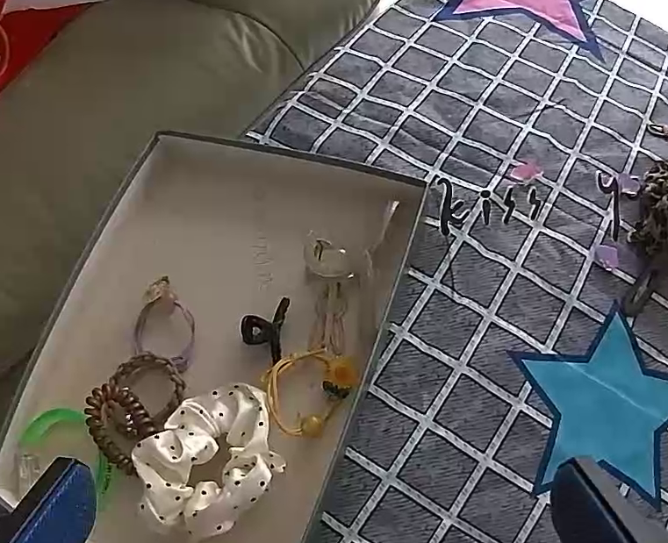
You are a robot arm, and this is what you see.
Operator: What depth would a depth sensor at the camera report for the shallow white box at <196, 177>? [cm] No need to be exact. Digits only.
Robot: 39
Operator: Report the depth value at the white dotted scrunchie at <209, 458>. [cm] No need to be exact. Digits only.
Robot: 27
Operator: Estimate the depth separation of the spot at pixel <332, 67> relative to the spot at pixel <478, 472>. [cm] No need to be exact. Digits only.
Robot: 15
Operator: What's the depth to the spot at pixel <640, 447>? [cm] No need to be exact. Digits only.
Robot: 28
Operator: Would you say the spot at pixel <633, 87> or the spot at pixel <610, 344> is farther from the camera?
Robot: spot at pixel <633, 87>
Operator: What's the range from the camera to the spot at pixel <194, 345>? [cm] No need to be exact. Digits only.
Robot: 33
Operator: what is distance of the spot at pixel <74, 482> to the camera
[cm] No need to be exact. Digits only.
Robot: 10
